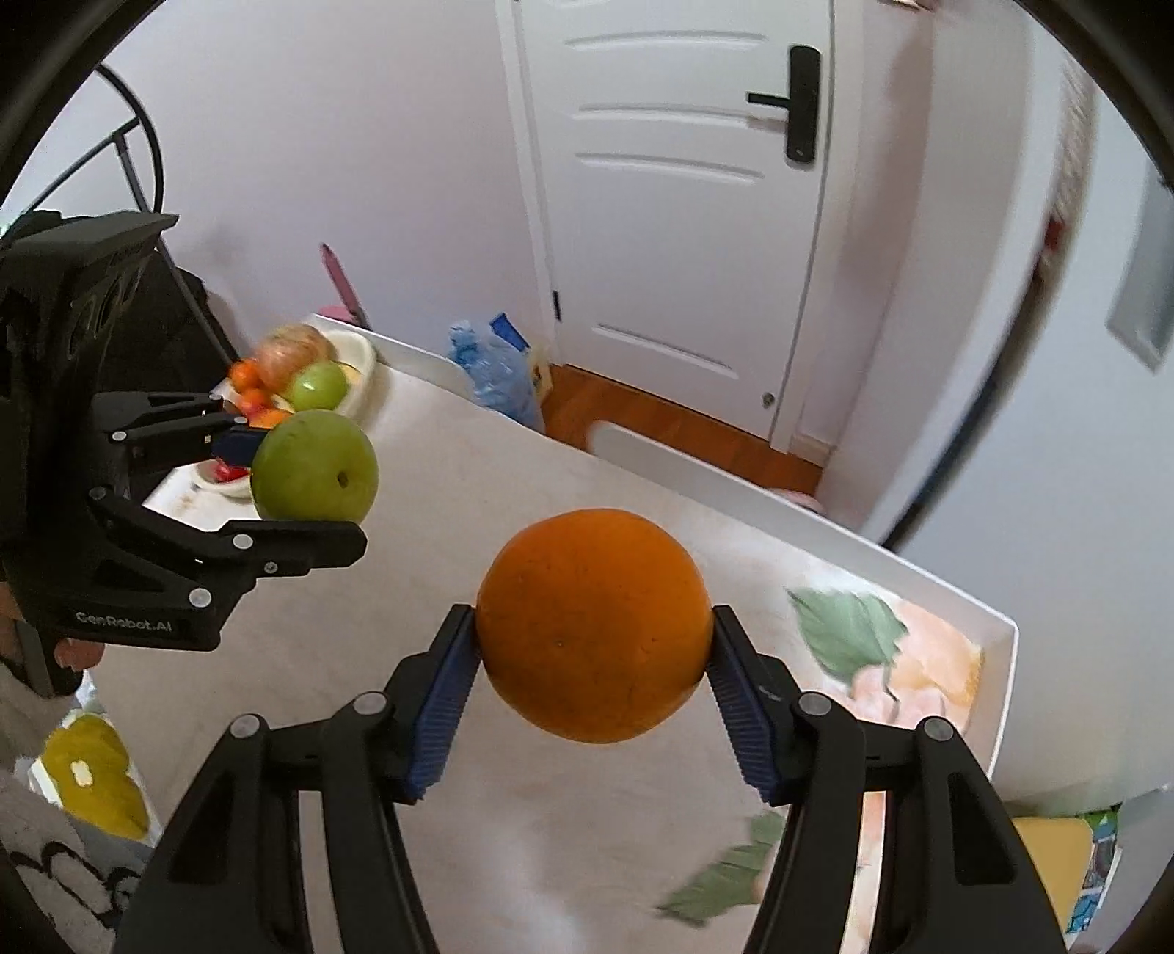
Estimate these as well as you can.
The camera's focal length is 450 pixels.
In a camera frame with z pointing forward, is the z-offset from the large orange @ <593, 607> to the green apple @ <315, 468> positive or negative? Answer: positive
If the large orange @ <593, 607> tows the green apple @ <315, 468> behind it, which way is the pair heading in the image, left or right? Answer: right
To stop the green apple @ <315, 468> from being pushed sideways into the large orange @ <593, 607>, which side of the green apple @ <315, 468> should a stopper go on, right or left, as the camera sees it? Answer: right
